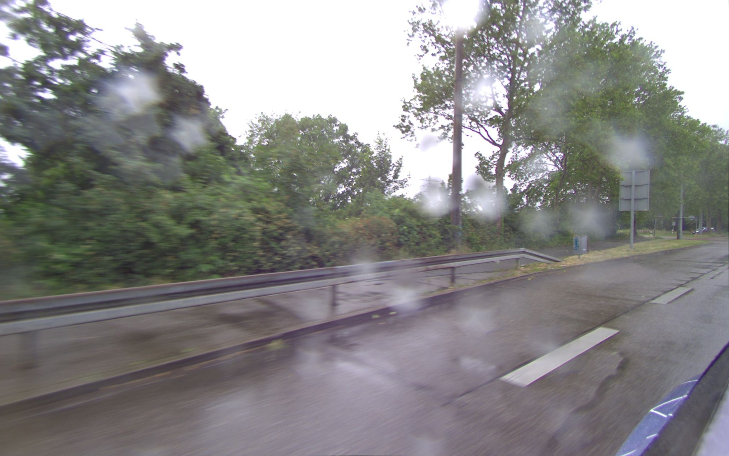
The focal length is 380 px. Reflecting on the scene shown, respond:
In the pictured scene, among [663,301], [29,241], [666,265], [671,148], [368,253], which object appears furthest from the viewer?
[671,148]

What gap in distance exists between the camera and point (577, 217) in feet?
119

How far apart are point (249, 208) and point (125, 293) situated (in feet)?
11.3

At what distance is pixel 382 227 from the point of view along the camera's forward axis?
13.2 meters

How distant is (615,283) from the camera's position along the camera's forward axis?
31.8 ft

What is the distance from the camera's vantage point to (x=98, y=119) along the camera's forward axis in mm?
9428

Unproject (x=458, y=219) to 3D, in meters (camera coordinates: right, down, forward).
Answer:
(4.36, -0.18, 16.71)

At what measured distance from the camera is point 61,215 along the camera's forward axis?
713 cm

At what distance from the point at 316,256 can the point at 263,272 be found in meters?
1.63

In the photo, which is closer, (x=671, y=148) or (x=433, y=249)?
(x=433, y=249)

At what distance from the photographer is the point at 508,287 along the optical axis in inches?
365

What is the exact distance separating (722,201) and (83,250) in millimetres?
86396

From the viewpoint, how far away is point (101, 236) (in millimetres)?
6820

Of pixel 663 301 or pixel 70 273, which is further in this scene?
pixel 663 301

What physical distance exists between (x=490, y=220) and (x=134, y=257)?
1818cm

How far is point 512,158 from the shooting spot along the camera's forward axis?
42.8 meters

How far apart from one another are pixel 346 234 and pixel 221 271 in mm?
3896

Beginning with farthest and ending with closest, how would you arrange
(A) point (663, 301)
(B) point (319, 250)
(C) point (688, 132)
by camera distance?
1. (C) point (688, 132)
2. (B) point (319, 250)
3. (A) point (663, 301)

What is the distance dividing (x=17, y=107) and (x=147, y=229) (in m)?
6.18

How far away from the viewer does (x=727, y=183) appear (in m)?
58.3

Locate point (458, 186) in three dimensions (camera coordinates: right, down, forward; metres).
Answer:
(4.37, -1.58, 16.69)

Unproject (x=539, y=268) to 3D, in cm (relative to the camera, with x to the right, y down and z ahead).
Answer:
(569, 135, 1192)

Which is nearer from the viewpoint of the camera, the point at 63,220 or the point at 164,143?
the point at 63,220
